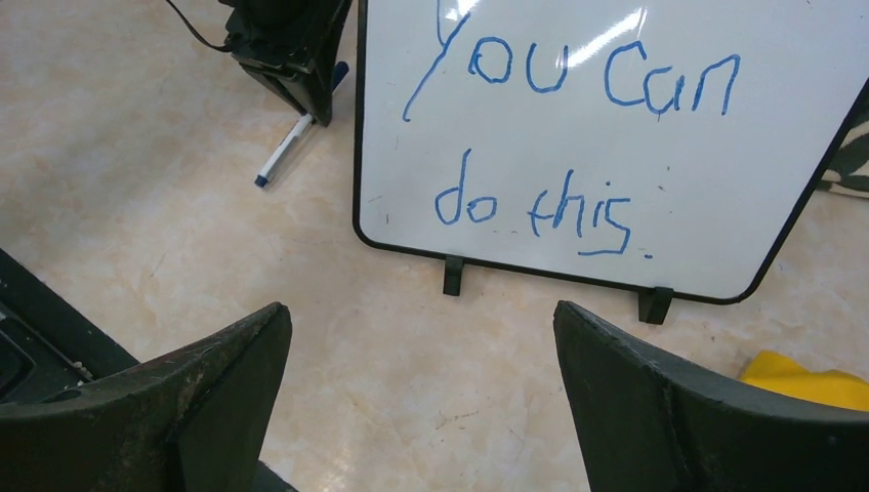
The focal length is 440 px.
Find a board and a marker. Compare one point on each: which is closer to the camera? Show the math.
Board: pixel (598, 137), depth ≈ 28.0 cm
Marker: pixel (273, 159), depth ≈ 38.3 cm
Depths: 28.0 < 38.3
Closer to the camera: board
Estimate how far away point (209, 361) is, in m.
0.09
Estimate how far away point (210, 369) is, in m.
0.09
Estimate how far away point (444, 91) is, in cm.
28.0
